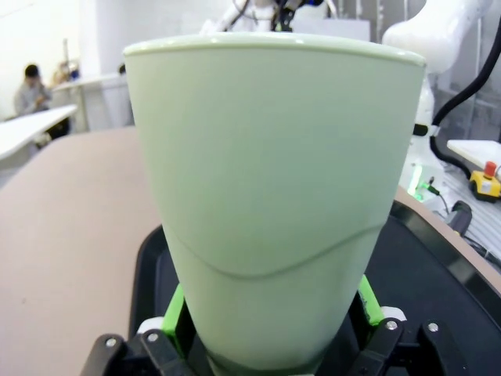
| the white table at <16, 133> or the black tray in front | the black tray |
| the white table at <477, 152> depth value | 73.6 centimeters |
